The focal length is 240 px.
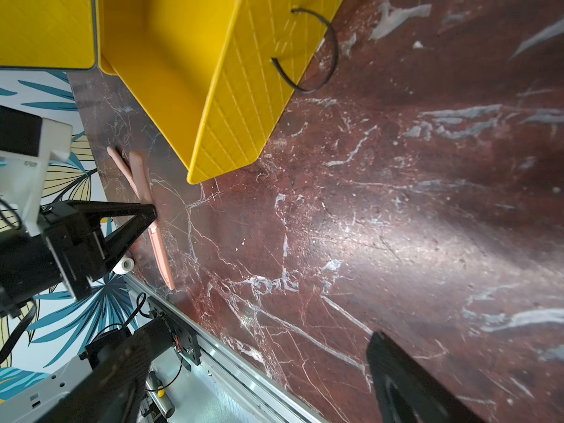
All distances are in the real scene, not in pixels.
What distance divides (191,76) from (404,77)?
0.576ft

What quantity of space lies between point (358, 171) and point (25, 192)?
0.834 feet

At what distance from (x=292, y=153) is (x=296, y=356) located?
0.632 feet

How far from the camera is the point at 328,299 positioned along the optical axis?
20.0 cm

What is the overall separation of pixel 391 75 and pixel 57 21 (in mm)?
205

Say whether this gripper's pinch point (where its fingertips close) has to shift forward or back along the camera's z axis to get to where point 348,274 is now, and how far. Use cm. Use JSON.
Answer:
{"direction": "forward", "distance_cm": 8.5}

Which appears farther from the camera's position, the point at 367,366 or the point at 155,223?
the point at 155,223

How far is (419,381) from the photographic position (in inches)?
2.90

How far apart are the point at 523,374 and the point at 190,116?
0.254 meters

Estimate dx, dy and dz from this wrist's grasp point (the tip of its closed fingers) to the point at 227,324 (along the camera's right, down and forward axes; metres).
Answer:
(-0.067, 0.098, 0.233)

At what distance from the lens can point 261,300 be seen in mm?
260

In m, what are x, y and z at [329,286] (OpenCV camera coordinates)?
(0.036, 0.055, 0.195)

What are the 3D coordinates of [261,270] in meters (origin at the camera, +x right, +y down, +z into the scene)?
(-0.023, 0.056, 0.245)

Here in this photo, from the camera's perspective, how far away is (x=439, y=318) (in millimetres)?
152

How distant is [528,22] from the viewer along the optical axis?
9.9cm

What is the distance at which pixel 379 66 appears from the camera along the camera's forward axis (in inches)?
5.13

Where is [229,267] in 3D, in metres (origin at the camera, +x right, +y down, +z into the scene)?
(-0.064, 0.062, 0.281)

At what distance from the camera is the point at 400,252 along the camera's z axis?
0.503ft

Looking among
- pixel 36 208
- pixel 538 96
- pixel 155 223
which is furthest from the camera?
pixel 155 223

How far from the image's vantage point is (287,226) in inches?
8.04

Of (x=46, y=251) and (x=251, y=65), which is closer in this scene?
(x=251, y=65)

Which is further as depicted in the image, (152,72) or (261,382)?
(261,382)

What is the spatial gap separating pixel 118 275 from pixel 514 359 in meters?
0.812

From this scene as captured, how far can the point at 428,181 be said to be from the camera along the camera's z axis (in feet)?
0.438

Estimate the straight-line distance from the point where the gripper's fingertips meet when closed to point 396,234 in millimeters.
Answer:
103

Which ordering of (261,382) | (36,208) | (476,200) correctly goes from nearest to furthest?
1. (476,200)
2. (36,208)
3. (261,382)

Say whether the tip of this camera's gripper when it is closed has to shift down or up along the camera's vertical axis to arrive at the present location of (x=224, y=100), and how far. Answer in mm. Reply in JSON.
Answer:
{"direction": "up", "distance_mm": 103}
